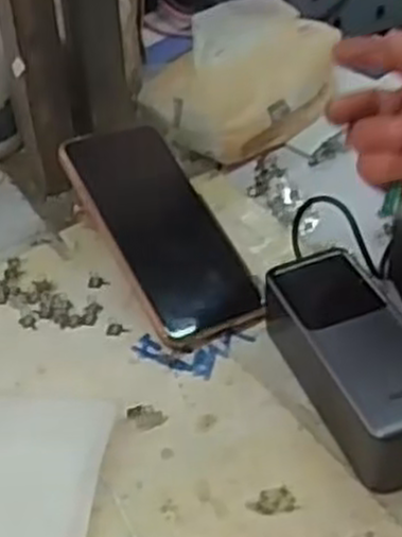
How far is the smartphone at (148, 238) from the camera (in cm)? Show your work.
Opposite edges: (105, 133), (221, 333)
True size across the line of sight ≈ 14.7 cm
Size in pixels = √((221 − 105)² + (333 − 133)²) = 231 px
Focal length ≈ 830 px
Depth = focal length × true size / size in pixels = 830 × 14.7 / 231 = 52.8 cm
